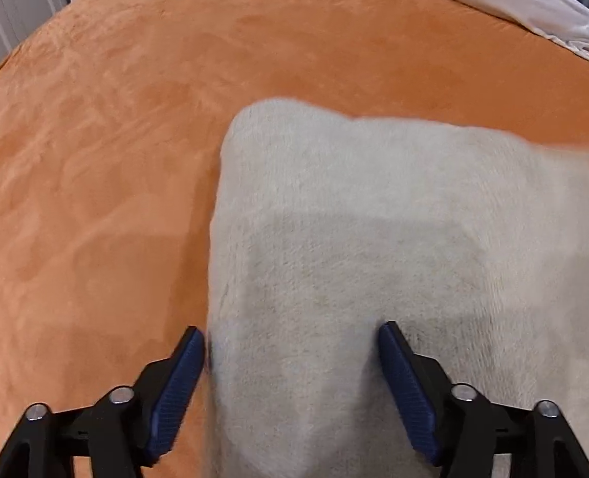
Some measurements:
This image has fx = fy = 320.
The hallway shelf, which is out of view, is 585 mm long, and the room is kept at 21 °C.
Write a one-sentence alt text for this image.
A gripper's two fingers are poised over soft grey fabric on an orange cloth.

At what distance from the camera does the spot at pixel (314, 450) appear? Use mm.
100

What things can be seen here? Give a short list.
Grey fabric, orange cloth, white fabric, two gripper fingers

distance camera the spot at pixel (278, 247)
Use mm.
137

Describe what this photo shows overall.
A pale grey piece of fabric, which looks folded, lies on an orange cloth surface. Two dark gripper fingers with blue inner pads reach in from the bottom of the view. Some white fabric shows in the top right corner.

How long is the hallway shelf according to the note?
585 mm

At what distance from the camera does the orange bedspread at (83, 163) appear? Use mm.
223

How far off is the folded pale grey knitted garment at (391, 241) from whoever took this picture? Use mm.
141

